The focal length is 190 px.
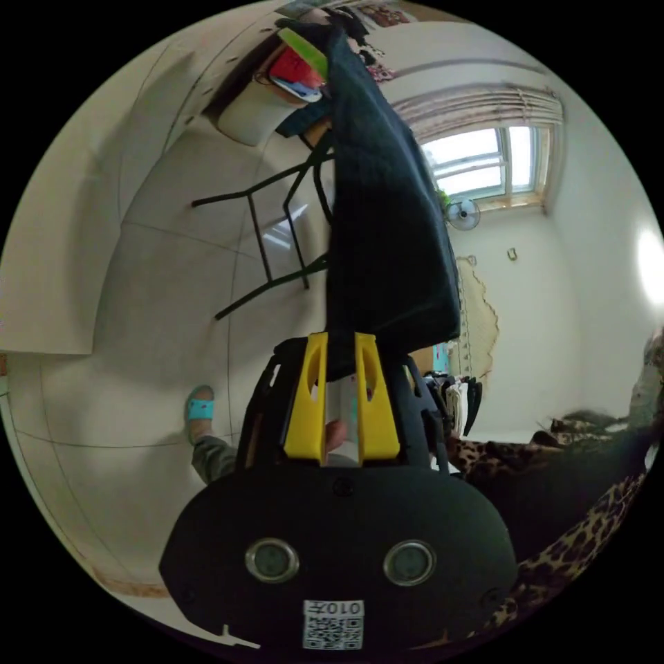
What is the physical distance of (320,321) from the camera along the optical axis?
1.055 meters
